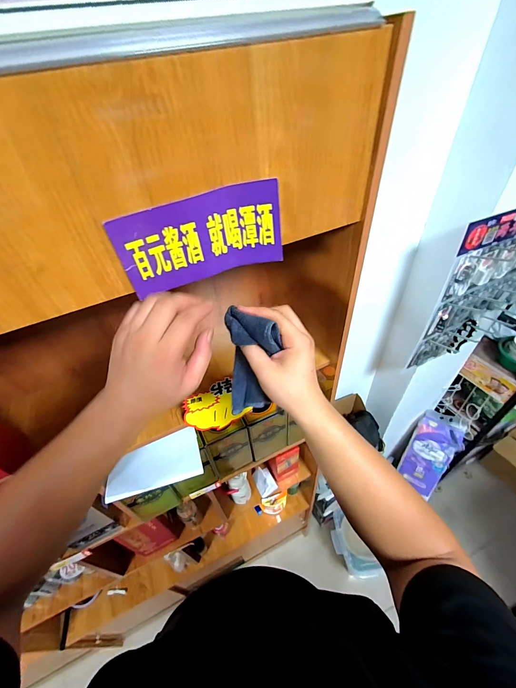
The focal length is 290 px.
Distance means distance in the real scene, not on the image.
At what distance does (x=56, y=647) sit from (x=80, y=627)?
101 mm

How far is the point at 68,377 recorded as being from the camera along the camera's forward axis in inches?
27.28

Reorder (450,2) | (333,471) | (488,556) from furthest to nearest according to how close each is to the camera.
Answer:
(488,556) → (450,2) → (333,471)

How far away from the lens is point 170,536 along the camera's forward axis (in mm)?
988

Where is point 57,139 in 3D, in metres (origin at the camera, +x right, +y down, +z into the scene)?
(-0.172, -0.174, 0.251)

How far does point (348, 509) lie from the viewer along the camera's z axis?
367mm

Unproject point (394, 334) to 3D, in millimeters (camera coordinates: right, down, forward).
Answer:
(588, -34, 1265)

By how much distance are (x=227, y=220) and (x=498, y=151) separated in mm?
790

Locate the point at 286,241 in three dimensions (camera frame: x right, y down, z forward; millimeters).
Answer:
(39, -142, 412)

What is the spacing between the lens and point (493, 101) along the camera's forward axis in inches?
28.34

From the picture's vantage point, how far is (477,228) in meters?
0.782

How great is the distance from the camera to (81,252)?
12.13 inches

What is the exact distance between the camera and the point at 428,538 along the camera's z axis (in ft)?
1.090

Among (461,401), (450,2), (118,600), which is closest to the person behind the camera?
(450,2)

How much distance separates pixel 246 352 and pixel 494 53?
0.910 meters

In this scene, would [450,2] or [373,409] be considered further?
[373,409]

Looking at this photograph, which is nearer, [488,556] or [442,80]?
[442,80]

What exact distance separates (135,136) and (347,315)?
1.441 feet

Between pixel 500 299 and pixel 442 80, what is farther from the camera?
pixel 500 299

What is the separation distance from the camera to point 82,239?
0.992 ft

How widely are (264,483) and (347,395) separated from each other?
628 millimetres

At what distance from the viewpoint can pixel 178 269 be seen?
36.6cm

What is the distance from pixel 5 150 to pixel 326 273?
480mm
